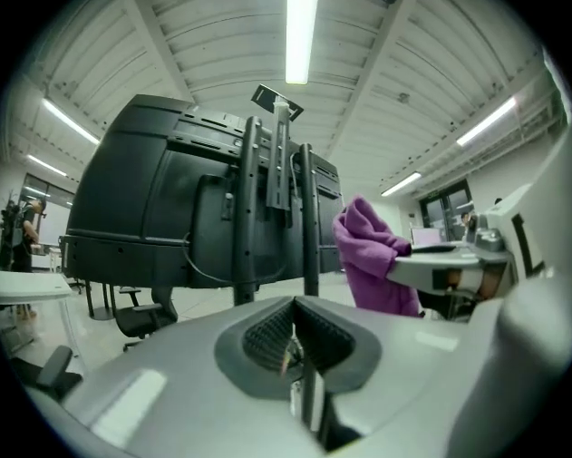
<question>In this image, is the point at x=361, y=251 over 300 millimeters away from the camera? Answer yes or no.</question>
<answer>no</answer>
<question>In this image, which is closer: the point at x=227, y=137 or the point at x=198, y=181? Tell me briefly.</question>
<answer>That's the point at x=198, y=181.</answer>
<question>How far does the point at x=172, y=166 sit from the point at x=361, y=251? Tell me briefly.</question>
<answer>About 479 millimeters.</answer>
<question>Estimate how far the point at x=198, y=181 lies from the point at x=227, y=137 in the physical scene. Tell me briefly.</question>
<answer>Roughly 196 millimeters in a straight line.</answer>
